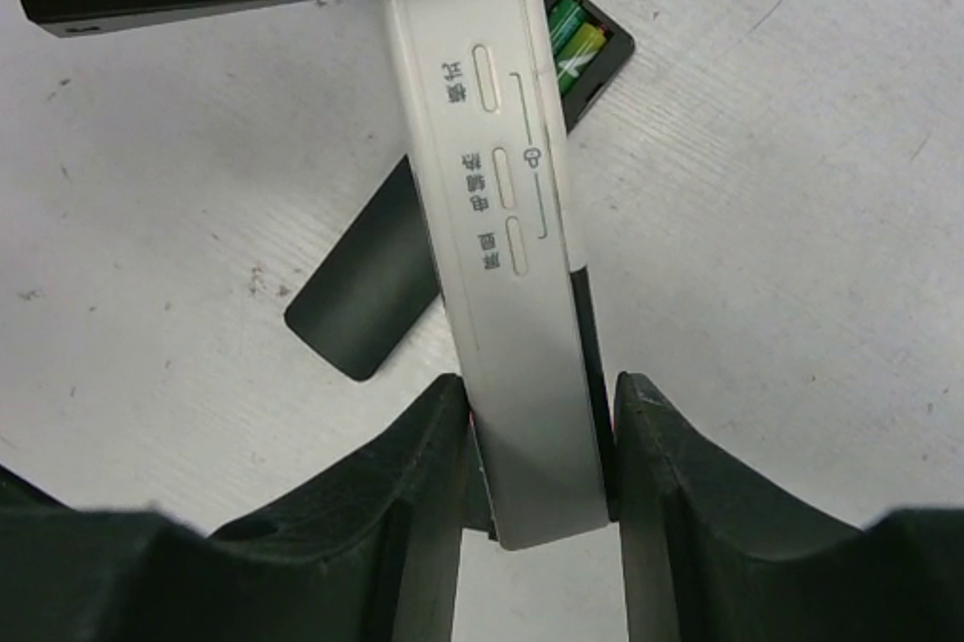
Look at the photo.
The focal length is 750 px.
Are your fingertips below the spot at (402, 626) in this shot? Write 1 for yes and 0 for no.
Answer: 0.
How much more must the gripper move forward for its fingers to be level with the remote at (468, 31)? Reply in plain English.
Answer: The remaining forward travel before the fingers are even with the remote at (468, 31) is 0.8 inches.
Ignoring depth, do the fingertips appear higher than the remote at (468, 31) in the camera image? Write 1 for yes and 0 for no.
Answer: 0.
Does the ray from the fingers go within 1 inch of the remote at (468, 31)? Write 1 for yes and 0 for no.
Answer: 0
